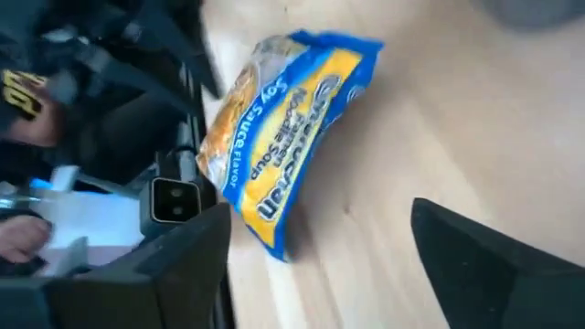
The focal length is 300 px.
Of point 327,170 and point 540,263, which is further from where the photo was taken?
point 327,170

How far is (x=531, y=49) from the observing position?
4.95 inches

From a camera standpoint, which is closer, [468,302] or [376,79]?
[468,302]

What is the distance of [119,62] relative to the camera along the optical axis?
0.21 m

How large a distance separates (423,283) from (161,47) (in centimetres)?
24.9

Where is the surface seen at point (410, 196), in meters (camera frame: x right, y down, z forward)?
(0.059, 0.015, 0.146)

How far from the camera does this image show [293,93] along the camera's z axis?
0.17 m

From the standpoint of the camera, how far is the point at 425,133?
149 mm

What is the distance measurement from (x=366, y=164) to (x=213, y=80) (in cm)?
12.8

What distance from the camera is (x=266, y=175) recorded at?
175mm

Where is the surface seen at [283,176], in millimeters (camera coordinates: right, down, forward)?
(-4, 6, 166)

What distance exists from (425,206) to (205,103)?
291 millimetres

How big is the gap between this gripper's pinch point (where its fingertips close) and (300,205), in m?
0.09

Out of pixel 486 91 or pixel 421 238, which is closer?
pixel 421 238

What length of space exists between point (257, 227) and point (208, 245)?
0.316ft

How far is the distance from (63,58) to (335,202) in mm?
215

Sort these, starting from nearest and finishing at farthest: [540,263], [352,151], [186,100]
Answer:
1. [540,263]
2. [352,151]
3. [186,100]

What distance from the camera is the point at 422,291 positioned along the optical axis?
13.6 cm

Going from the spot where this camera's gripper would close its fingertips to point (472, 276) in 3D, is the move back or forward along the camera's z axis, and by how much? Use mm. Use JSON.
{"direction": "back", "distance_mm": 34}

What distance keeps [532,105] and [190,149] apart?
0.961 feet

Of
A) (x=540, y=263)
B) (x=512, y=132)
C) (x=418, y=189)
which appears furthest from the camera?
(x=418, y=189)

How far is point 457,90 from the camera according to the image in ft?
0.47

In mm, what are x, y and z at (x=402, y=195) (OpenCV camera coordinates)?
(56, 15, 149)

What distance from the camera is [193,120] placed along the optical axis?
0.34 metres

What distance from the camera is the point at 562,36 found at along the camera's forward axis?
121mm

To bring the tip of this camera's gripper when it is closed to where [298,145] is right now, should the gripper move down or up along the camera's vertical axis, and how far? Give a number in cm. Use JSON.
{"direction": "up", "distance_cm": 2.9}

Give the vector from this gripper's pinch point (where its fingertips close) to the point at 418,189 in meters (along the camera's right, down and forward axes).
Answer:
(0.051, -0.007, 0.036)
